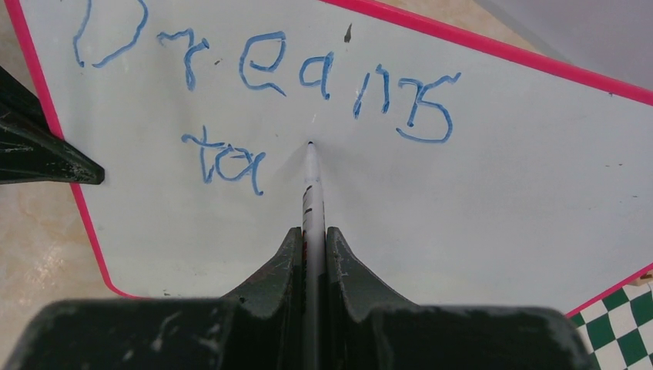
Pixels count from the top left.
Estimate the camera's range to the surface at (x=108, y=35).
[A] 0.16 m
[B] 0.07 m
A
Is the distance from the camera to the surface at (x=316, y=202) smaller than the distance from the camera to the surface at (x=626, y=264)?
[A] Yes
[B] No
A
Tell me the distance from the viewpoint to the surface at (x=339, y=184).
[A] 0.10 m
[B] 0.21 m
B
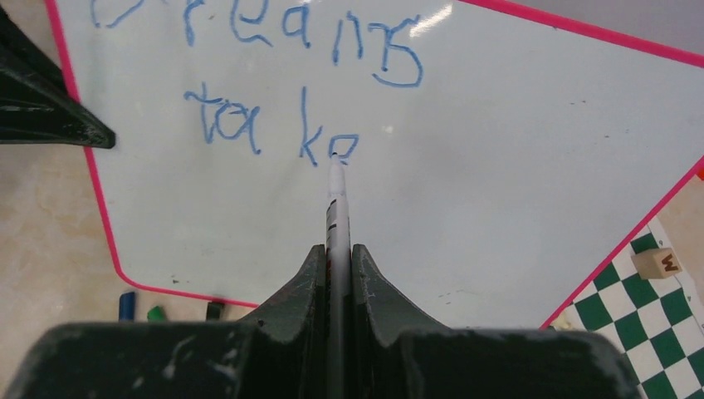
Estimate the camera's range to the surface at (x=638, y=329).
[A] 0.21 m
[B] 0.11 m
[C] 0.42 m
C
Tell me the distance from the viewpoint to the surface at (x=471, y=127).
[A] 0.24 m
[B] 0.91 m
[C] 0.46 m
A
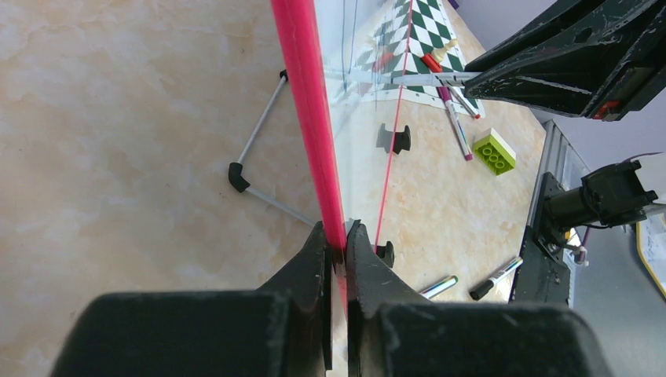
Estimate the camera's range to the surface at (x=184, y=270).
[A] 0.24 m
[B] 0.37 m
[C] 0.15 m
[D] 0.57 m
A
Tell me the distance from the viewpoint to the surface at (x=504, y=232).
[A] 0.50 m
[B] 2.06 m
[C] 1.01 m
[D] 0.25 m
A
